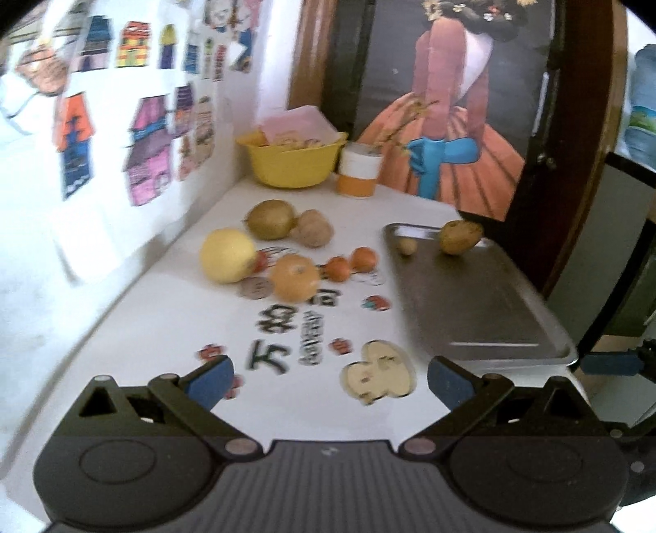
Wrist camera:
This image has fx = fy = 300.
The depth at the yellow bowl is twenty inches.
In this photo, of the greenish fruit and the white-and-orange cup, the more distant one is the white-and-orange cup.
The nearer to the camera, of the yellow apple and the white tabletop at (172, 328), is the white tabletop.
